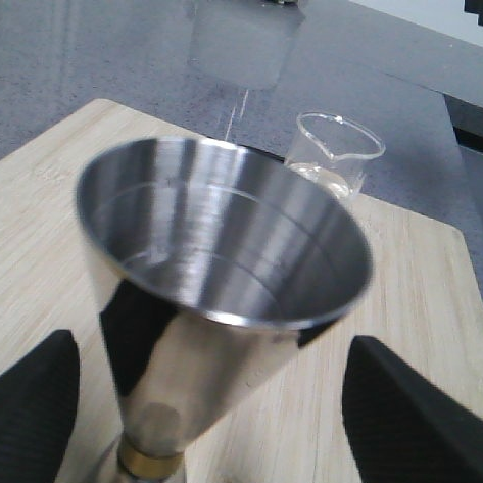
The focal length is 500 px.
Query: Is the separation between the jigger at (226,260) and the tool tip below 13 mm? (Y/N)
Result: N.
